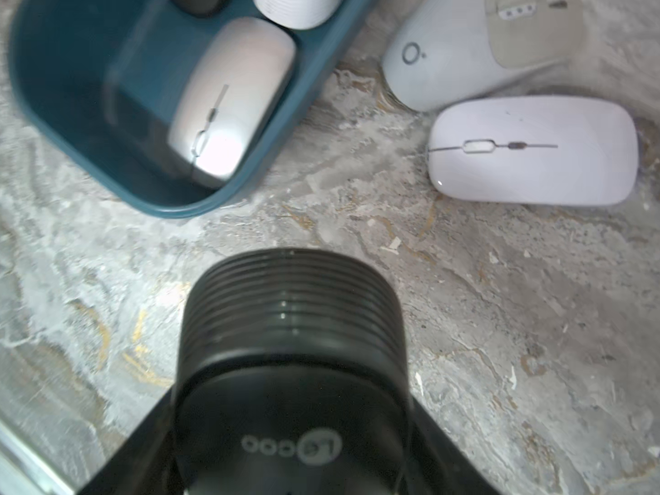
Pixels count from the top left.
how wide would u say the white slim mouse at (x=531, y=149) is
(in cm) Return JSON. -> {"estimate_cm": 5.8}
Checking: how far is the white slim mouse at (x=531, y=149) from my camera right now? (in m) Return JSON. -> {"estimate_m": 0.171}
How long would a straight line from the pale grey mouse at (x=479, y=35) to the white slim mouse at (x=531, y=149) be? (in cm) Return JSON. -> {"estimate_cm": 6.6}
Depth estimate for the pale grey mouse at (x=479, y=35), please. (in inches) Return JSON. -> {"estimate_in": 6.5}
